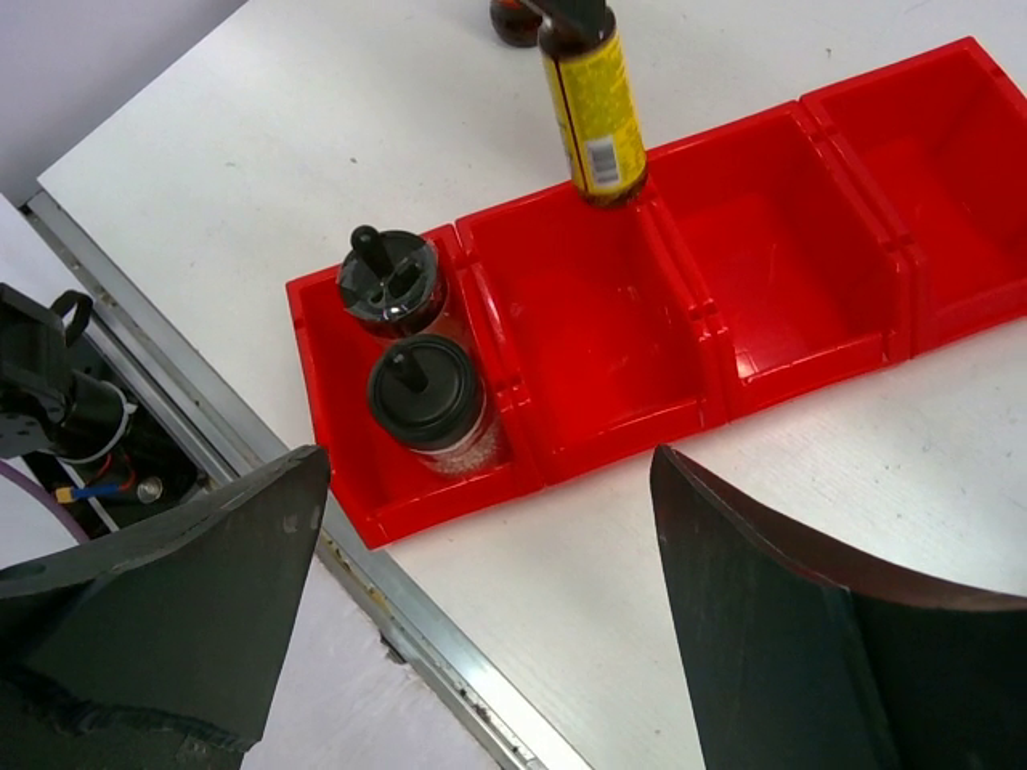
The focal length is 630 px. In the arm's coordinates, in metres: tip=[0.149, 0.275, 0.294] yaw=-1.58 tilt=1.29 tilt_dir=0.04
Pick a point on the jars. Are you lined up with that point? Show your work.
Jars: at (426, 401)
Going straight down, the gripper lands at: (575, 586)
Gap right in the picture ≈ -0.069 m
Gap up in the picture ≈ 0.084 m
Picture right, in the arm's axes = (cos(yaw), sin(yaw)) = (cos(-1.58), sin(-1.58)) = (-0.009, -1.000)
Picture up, in the arm's axes = (-sin(yaw), cos(yaw)) = (1.000, -0.009)
Move = gap right × picture right + gap up × picture up = -0.069 × (-0.009, -1.000) + 0.084 × (1.000, -0.009) = (0.085, 0.068) m
New position = tip + move = (0.149, 0.275) + (0.085, 0.068) = (0.234, 0.343) m
Distance to move = √(0.085² + 0.068²) = 0.109 m
Lined up (within 0.02 m)? 0.109 ≥ 0.02, so no
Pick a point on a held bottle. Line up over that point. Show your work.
Held bottle: at (592, 113)
Going straight down, the gripper lands at: (575, 586)
Gap right in the picture ≈ 0.028 m
Gap up in the picture ≈ 0.205 m
Picture right, in the arm's axes = (cos(yaw), sin(yaw)) = (cos(-1.58), sin(-1.58)) = (-0.009, -1.000)
Picture up, in the arm's axes = (-sin(yaw), cos(yaw)) = (1.000, -0.009)
Move = gap right × picture right + gap up × picture up = 0.028 × (-0.009, -1.000) + 0.205 × (1.000, -0.009) = (0.205, -0.030) m
New position = tip + move = (0.149, 0.275) + (0.205, -0.030) = (0.354, 0.245) m
Distance to move = √(0.205² + (-0.030)²) = 0.207 m
Lined up before the move (within 0.02 m)? 0.207 ≥ 0.02, so no
